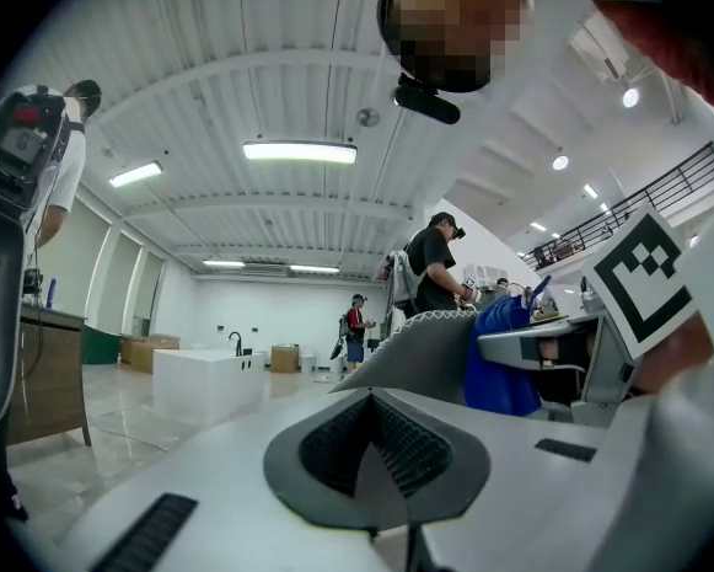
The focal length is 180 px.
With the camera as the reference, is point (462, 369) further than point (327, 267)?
No

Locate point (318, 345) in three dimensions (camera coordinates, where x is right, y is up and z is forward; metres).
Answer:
(-1.015, -1.553, 4.730)

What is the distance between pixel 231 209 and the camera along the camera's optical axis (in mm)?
2856

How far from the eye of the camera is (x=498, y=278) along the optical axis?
313.9 cm

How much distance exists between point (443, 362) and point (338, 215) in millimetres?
3312

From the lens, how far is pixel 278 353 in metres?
4.42

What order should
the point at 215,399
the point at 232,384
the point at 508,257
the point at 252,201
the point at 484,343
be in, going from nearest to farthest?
the point at 484,343, the point at 215,399, the point at 232,384, the point at 252,201, the point at 508,257

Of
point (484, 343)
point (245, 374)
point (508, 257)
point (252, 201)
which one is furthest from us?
point (508, 257)

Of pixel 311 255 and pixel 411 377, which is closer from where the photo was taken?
pixel 411 377

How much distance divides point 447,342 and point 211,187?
11.632ft

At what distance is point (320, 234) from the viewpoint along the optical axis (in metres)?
3.75

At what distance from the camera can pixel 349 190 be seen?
259.0 centimetres

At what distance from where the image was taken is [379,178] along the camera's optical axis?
2.37m

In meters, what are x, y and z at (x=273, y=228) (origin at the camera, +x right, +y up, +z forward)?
(-1.665, 1.154, 3.487)

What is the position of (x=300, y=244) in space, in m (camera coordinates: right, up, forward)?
(-1.281, 0.950, 4.102)

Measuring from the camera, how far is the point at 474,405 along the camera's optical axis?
0.15 meters

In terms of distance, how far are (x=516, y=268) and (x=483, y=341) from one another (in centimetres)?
495.9

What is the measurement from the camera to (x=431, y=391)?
178 millimetres

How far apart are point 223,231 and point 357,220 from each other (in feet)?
9.40

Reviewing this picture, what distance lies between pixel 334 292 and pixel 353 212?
2.66 metres

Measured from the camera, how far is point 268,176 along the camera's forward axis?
2284mm

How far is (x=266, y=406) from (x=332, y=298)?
3.25 metres

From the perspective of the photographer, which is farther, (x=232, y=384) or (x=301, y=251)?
(x=301, y=251)
